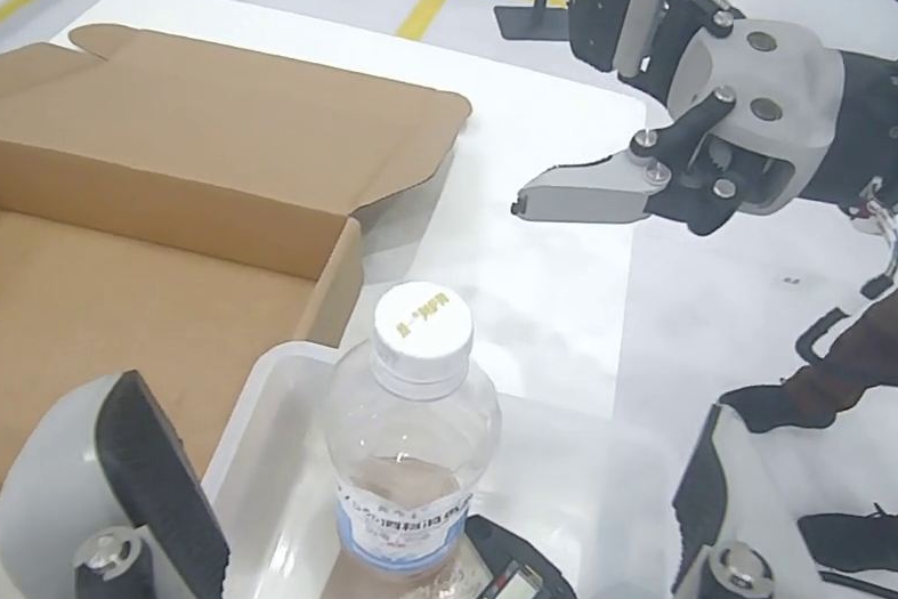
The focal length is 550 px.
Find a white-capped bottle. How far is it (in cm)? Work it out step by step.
Location: (413, 425)
Edge pixels: (327, 441), (498, 416)
Apparent size = sqrt((498 - 327)^2 + (441 - 416)^2) = 173 px
Physical size: about 6.2 cm
Depth = focal length * physical size / apparent size = 550 * 6.2 / 173 = 19.7 cm
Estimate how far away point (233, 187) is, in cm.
34.6
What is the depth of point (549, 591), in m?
0.29
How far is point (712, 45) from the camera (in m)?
0.21
